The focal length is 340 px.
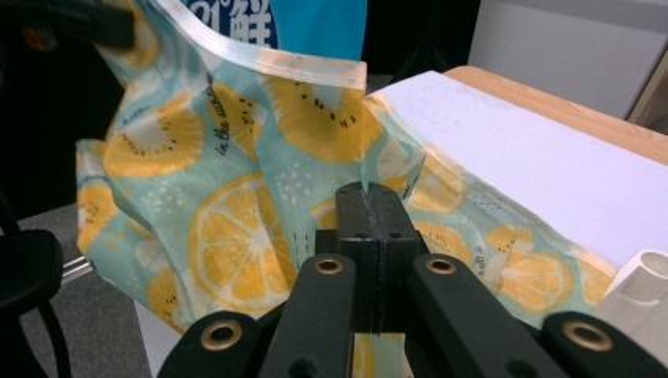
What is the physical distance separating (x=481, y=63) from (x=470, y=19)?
0.365m

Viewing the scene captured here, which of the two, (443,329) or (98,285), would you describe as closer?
(443,329)

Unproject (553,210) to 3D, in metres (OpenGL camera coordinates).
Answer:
(0.205, -0.020, -0.317)

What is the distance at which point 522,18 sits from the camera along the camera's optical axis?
1.370m

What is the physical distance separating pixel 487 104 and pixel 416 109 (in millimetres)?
96

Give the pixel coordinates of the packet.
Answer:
(300, 24)

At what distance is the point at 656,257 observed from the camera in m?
0.184

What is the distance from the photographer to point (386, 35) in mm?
1394

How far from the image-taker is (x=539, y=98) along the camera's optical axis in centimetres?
49.5

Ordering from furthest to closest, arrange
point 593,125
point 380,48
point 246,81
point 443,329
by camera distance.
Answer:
1. point 380,48
2. point 593,125
3. point 246,81
4. point 443,329

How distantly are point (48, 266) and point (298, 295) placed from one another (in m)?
0.327

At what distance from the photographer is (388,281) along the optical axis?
0.080 meters

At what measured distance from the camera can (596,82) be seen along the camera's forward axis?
4.106 feet

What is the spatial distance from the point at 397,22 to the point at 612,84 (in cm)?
81.0

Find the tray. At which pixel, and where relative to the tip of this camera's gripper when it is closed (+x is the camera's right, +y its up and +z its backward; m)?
(642, 296), offset (0.163, -0.054, -0.077)

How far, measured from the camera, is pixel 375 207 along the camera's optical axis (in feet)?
0.318

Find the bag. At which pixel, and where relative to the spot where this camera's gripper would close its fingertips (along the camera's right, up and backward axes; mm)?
(237, 229), offset (-48, -10, -27)

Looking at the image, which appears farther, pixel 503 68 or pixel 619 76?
pixel 503 68

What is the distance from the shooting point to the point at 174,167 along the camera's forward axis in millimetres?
148

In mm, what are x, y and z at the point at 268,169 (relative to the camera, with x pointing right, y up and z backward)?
(-24, 7, -128)
